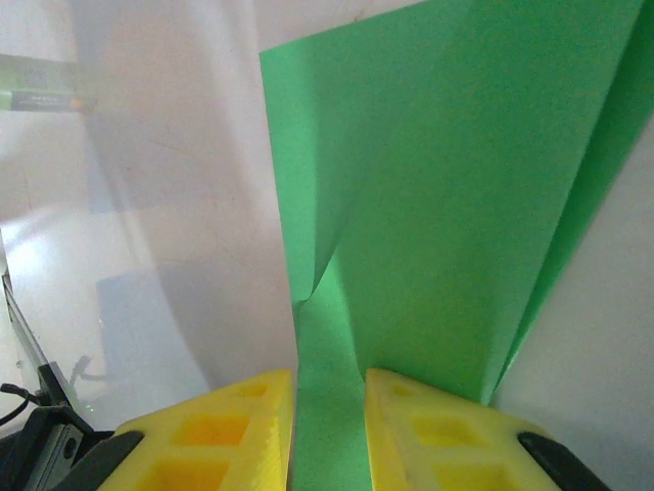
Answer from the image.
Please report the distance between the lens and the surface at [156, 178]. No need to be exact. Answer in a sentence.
I'd estimate 16 cm.

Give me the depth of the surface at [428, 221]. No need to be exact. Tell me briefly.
Roughly 7 cm from the viewpoint.

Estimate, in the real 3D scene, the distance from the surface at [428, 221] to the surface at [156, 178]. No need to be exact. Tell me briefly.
About 12 cm.

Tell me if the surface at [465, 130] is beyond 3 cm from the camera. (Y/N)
Y

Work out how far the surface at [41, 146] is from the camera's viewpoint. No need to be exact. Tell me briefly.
Somewhere near 28 cm.

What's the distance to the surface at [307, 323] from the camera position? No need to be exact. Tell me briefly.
Somewhere near 10 cm.

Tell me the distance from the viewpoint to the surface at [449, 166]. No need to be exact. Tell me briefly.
Maybe 7 cm.

